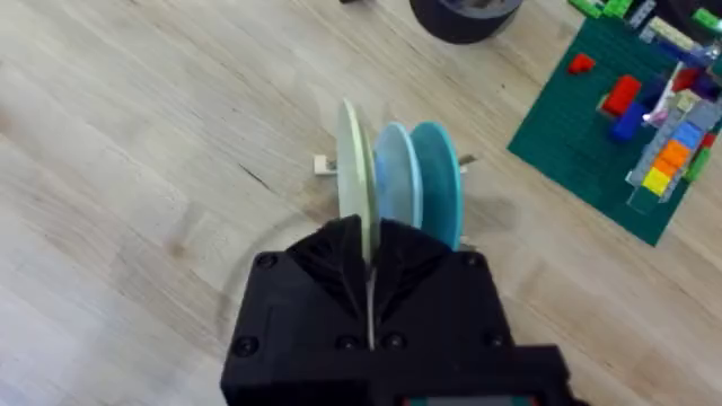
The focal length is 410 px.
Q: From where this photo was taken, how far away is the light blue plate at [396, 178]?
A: 26.0 centimeters.
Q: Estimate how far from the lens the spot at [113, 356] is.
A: 32.2 centimeters.
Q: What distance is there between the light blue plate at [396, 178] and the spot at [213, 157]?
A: 16.4 centimeters.
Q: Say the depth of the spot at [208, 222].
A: 33.4 centimeters.
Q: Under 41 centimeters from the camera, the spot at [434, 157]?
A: Yes.
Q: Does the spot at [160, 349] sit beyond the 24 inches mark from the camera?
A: No.
